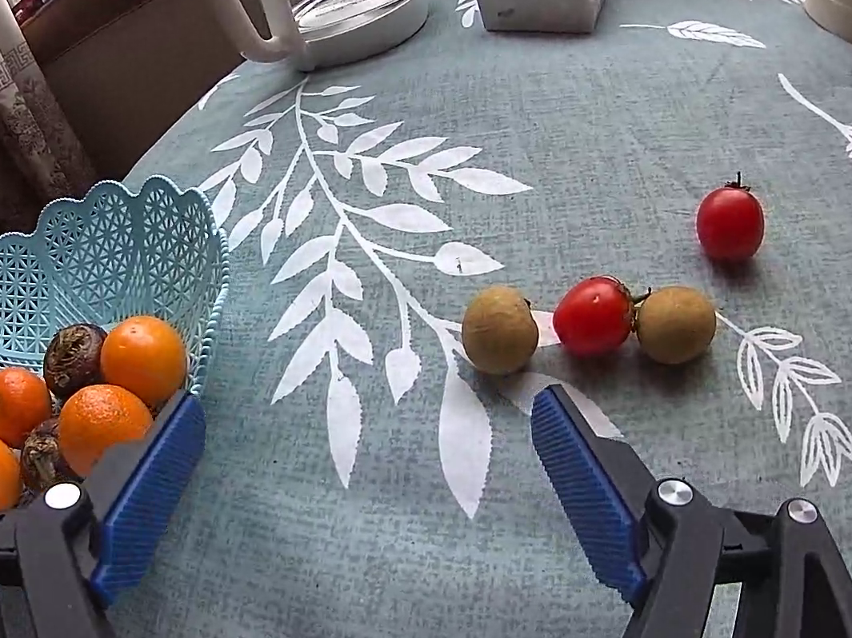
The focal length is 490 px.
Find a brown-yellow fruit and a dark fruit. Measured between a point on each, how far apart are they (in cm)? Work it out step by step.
Brown-yellow fruit: at (499, 331), depth ≈ 15.0 cm
Dark fruit: at (73, 360), depth ≈ 19.8 cm
Offset across the image ≈ 18.1 cm
Depth offset = 19.8 − 15.0 = 4.8 cm
Straight-line distance = √(offset across the image² + depth offset²) = √(18.1² + 4.8²) = 18.7 cm
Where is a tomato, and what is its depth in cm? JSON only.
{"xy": [730, 215], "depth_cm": 14.4}
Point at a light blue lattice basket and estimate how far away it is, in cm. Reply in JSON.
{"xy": [113, 255], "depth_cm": 25.4}
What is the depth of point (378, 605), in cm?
11.6
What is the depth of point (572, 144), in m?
0.23
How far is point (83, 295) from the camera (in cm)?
25.3
